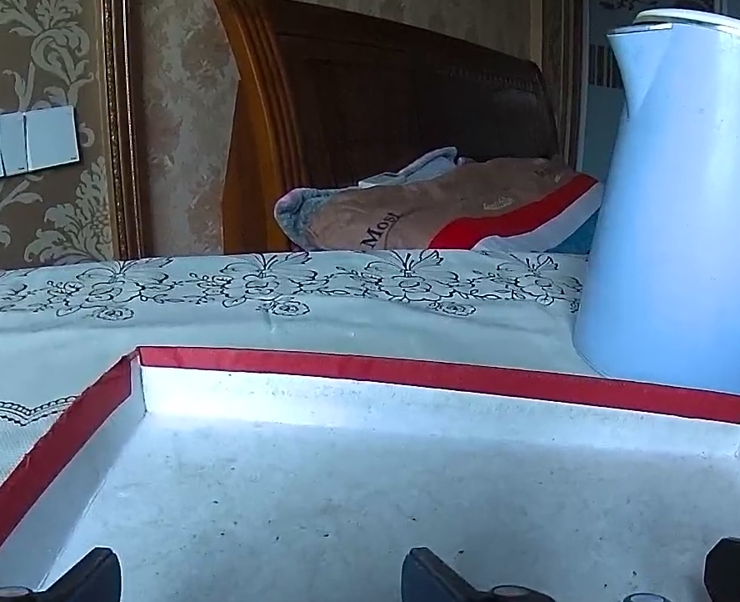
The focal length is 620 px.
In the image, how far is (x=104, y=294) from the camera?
0.44m

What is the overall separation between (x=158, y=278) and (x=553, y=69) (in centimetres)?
276.8

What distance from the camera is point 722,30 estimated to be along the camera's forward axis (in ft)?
0.95

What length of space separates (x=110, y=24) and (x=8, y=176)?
0.964 ft

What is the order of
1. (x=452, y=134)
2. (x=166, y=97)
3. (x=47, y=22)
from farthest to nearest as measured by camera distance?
(x=452, y=134)
(x=166, y=97)
(x=47, y=22)

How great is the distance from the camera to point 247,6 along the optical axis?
1083mm

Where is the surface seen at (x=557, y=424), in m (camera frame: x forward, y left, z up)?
(0.279, -0.088, -0.054)

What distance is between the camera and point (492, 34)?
2.18 metres

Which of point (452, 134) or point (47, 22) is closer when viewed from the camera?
point (47, 22)

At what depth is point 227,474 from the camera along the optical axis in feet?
0.80

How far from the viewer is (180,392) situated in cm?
27.8

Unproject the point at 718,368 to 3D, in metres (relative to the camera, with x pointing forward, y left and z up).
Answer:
(0.336, -0.213, -0.031)

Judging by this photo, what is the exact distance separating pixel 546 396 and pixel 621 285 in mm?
122

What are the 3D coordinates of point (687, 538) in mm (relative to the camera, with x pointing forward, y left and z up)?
(223, -136, -90)

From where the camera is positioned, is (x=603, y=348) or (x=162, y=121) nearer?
(x=603, y=348)

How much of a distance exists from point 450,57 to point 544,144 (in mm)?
837

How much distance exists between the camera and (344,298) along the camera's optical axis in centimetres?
45.1

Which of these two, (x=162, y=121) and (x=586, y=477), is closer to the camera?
(x=586, y=477)

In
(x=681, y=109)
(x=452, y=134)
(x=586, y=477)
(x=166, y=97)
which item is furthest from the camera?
(x=452, y=134)

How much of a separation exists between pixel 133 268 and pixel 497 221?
2.813 feet

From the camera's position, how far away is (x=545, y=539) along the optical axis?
0.22m

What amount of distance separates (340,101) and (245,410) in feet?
3.63

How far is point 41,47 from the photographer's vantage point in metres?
0.77
